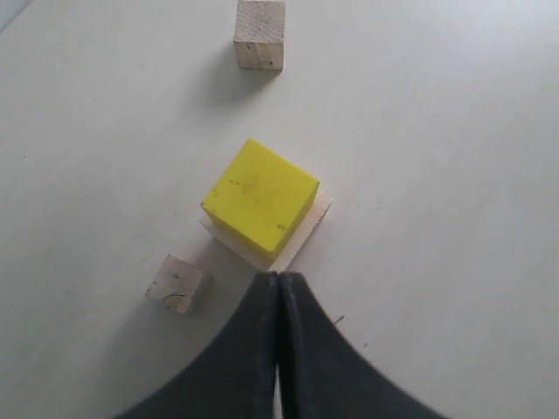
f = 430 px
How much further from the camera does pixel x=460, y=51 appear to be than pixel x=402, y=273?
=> 2.5 inches
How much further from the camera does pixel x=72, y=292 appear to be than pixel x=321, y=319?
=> 12.6 inches
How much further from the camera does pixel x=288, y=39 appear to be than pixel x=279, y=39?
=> 2.5 inches
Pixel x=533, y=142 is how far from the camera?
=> 17.6 inches
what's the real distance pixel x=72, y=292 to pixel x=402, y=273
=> 12.4 inches
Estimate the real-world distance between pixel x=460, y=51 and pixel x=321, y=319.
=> 18.3 inches
